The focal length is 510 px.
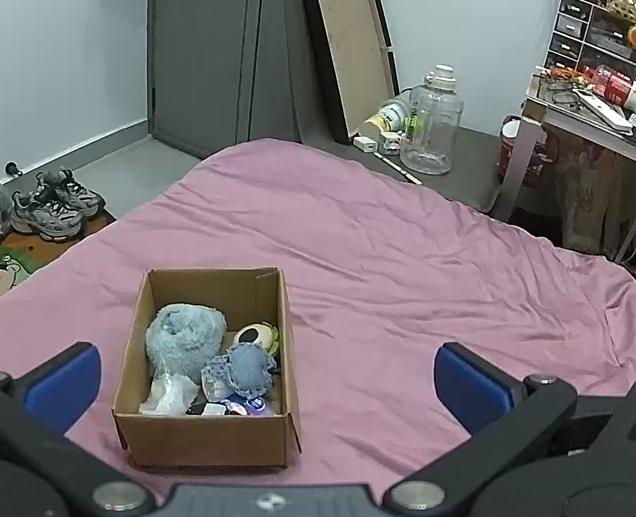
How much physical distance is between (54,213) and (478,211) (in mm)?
1139

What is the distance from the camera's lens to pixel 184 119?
1.86m

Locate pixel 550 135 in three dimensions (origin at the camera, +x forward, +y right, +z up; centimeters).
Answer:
(113.1, 57.3, 28.8)

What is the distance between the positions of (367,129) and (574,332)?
2.202 feet

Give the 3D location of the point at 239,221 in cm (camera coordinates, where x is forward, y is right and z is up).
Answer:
(78.2, -12.1, 5.7)

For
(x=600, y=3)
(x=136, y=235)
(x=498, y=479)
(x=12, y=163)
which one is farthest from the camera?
(x=12, y=163)

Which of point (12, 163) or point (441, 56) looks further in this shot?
point (12, 163)

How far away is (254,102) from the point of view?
1.66 m

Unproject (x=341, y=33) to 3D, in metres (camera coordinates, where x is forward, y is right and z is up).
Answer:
(1.108, 0.063, 0.522)

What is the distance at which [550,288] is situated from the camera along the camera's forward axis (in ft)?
2.42

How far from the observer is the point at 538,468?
0.07 meters

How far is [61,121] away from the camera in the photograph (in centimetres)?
155.7

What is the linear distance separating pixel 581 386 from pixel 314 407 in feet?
1.17

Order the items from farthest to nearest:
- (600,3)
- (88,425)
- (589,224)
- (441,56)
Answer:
(441,56)
(589,224)
(600,3)
(88,425)

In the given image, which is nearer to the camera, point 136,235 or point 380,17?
point 136,235

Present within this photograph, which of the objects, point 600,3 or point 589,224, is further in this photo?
point 589,224

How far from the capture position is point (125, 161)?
1784 mm

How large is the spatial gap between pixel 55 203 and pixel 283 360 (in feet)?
3.90

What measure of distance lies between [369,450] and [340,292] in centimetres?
24.8

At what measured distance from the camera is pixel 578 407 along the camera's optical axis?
87mm

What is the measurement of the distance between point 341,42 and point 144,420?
3.195 ft

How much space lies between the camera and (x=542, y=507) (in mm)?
58

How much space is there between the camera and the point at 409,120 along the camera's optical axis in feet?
3.94
